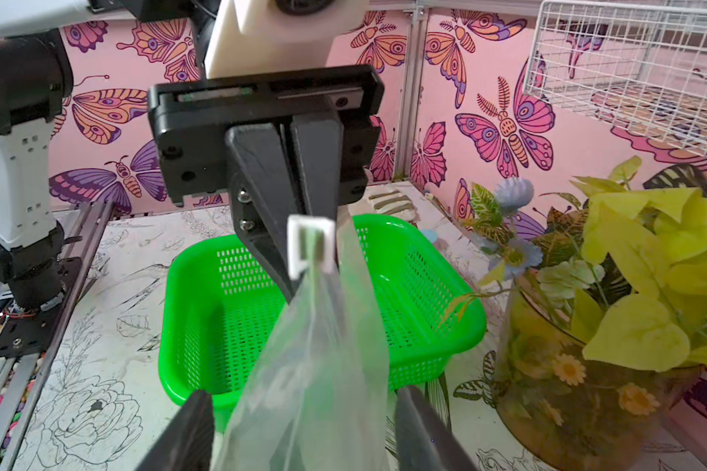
- fingertips → the plant seen at <653, 301> (mm): 275
